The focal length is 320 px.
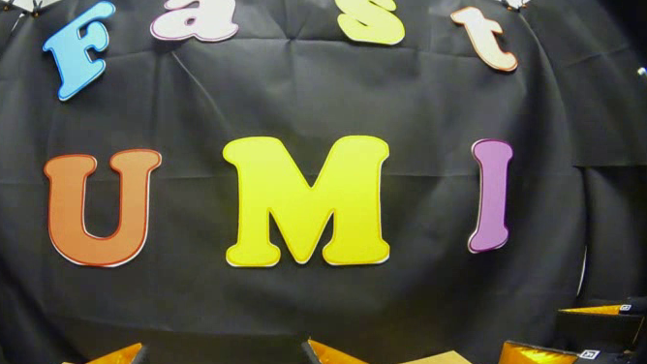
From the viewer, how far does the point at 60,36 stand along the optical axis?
1.592 feet

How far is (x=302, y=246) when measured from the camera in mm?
596

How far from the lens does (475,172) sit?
645mm

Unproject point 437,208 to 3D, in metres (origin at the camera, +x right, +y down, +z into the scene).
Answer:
(0.247, 0.055, 0.633)

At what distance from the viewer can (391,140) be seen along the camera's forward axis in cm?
64.7

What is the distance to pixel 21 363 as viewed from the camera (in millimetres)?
356

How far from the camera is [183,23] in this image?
554 millimetres

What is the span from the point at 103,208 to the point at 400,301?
26.70 inches

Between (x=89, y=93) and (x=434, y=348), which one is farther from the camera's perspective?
(x=434, y=348)

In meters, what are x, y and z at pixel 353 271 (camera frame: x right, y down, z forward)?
(0.068, 0.205, 0.617)

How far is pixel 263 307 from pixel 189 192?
30.4 cm

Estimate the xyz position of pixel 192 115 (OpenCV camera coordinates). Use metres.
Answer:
(-0.243, -0.152, 0.547)

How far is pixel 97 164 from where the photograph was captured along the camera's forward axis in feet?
1.651

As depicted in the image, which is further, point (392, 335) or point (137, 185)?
point (392, 335)

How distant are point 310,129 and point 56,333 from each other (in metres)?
0.786

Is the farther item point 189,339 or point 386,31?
point 386,31

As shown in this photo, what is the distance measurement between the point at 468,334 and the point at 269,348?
0.557 m

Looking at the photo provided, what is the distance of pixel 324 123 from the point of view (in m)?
0.616

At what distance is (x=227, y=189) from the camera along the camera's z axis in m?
0.565

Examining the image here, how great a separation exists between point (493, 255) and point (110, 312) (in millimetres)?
903

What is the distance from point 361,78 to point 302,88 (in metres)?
0.150
